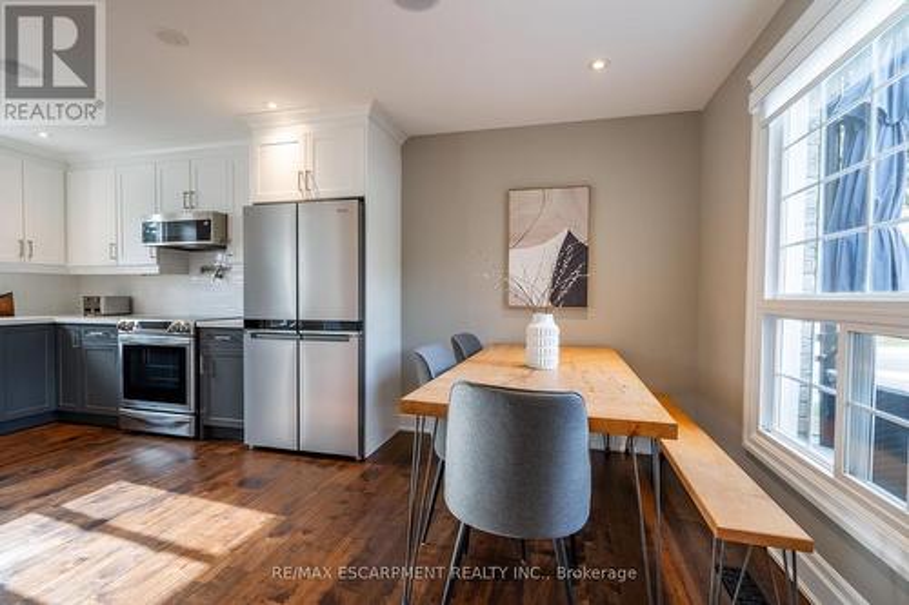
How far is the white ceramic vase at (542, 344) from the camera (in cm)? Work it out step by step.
Endpoints: (542, 311), (542, 370)
Actual span ≈ 29.2 cm
Span in the image = 370 − 311 = 59 px
Focal length ≈ 400 px
Distance = focal length × actual span / span in the image = 400 × 29.2 / 59 = 198.0 cm
